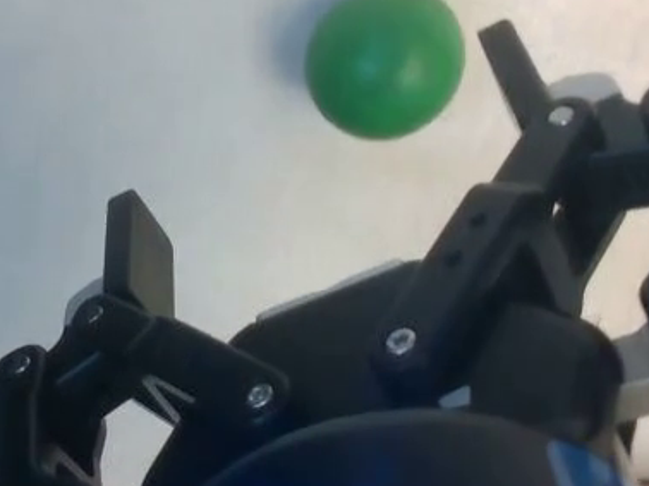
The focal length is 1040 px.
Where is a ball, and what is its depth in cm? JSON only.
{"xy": [387, 59], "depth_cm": 27.6}
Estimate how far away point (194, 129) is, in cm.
33.9
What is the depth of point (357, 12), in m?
0.28
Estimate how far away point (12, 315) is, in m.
0.39
